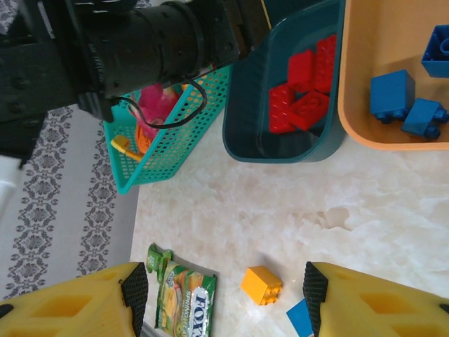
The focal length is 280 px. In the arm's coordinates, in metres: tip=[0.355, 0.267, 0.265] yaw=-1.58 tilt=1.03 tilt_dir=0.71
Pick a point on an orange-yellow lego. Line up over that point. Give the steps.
Orange-yellow lego: pixel (261, 285)
Going straight down, the gripper lands at: (423, 252)
Offset right in the picture ≈ -0.174 m
Offset up in the picture ≈ -0.043 m
Picture right, in the arm's axes = (cos(yaw), sin(yaw)) = (cos(-1.58), sin(-1.58)) = (-0.009, -1.000)
Picture up, in the arm's axes = (-sin(yaw), cos(yaw)) = (1.000, -0.009)
Move = offset right × picture right + offset up × picture up = -0.174 × (-0.009, -1.000) + (-0.043) × (1.000, -0.009) = (-0.041, 0.174) m
Goal = tip + move = (0.355, 0.267) + (-0.041, 0.174) = (0.314, 0.441) m
Length of the move = √((-0.041)² + 0.174²) = 0.179 m
Already lined up (within 0.02 m)? 0.179 ≥ 0.02, so no
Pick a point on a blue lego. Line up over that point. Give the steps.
Blue lego: pixel (301, 319)
Going straight down, the gripper lands at: (423, 252)
Offset right in the picture ≈ -0.119 m
Offset up in the picture ≈ -0.074 m
Picture right, in the arm's axes = (cos(yaw), sin(yaw)) = (cos(-1.58), sin(-1.58)) = (-0.009, -1.000)
Picture up, in the arm's axes = (-sin(yaw), cos(yaw)) = (1.000, -0.009)
Move = offset right × picture right + offset up × picture up = -0.119 × (-0.009, -1.000) + (-0.074) × (1.000, -0.009) = (-0.073, 0.120) m
Goal = tip + move = (0.355, 0.267) + (-0.073, 0.120) = (0.282, 0.387) m
Length of the move = √((-0.073)² + 0.120²) = 0.140 m
Already lined up (within 0.02 m)? 0.140 ≥ 0.02, so no
